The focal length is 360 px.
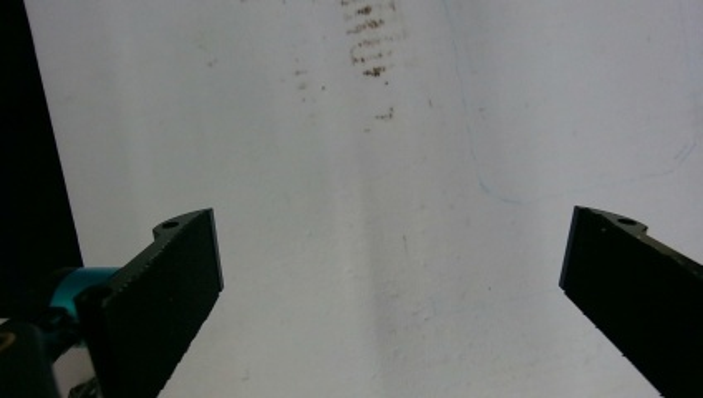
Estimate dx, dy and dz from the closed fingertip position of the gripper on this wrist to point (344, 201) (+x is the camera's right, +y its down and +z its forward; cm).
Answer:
(-1.4, -0.4, 15.6)

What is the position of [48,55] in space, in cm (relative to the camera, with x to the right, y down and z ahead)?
(-21.9, -10.4, 26.0)

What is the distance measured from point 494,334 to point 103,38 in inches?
14.36

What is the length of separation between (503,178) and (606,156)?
8.1cm

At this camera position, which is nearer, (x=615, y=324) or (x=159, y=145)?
(x=615, y=324)

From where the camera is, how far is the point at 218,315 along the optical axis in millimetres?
269

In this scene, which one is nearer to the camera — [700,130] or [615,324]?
[615,324]

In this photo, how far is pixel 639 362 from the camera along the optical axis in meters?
0.074

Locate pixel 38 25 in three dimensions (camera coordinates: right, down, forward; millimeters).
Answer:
(-225, -125, 259)

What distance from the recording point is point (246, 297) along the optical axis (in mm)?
269

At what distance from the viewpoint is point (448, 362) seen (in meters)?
0.275

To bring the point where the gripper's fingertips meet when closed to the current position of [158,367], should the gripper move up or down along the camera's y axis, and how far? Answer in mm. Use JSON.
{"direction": "down", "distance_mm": 27}

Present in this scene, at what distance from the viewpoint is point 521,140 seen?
270 millimetres

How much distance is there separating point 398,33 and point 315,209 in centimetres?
14.3

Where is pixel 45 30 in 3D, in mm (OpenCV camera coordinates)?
(-221, -121, 259)

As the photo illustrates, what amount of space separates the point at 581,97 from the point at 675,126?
0.251 ft

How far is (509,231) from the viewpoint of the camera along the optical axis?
272 mm

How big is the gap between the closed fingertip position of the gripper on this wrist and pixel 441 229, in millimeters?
170

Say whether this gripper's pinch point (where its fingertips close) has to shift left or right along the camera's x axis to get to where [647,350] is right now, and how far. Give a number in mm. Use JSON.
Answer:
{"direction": "right", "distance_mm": 51}

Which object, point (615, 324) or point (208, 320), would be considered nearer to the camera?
point (615, 324)

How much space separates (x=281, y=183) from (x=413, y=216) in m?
0.102

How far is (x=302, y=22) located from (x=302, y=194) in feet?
0.414

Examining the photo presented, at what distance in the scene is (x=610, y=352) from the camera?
0.278 meters

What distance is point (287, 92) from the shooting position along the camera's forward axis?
26.5 centimetres

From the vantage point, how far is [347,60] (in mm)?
265
